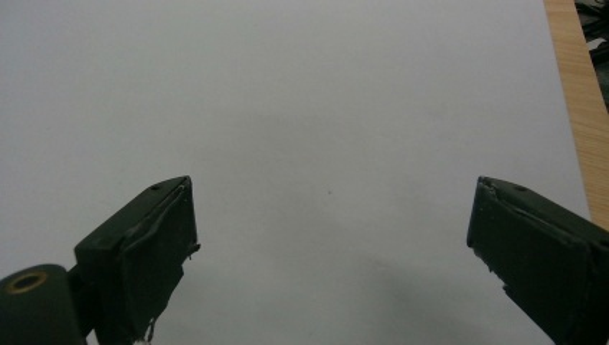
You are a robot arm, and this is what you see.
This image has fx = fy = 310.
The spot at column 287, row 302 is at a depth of 12.3cm.
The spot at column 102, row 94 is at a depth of 18.3cm.
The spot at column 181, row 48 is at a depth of 20.5cm.
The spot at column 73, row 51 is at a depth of 20.5cm.
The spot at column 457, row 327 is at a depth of 11.8cm.
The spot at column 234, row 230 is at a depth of 13.9cm.
